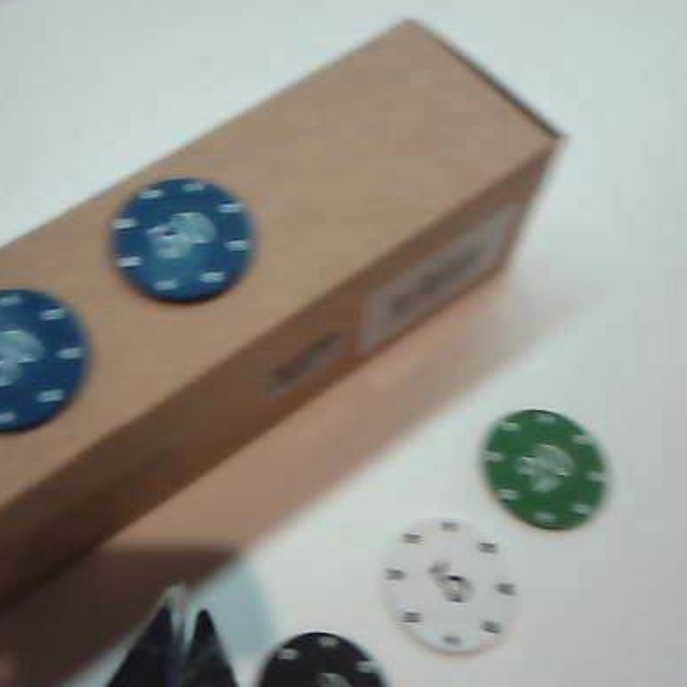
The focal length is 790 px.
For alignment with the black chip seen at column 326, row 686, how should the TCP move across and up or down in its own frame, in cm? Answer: 2.8 cm right, then 12.1 cm down
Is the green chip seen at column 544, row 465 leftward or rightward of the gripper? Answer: right
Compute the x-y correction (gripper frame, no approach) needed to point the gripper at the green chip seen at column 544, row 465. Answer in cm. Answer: 10.0 cm right, then 8.4 cm down
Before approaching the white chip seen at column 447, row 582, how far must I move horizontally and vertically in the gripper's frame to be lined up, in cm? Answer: 6.6 cm right, then 10.5 cm down
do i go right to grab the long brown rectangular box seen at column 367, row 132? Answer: yep
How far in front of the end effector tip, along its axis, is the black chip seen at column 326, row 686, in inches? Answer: 3.3 in
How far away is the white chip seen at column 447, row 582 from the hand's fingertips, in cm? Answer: 16.4 cm
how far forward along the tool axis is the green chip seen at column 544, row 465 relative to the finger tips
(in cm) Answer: 13.8 cm
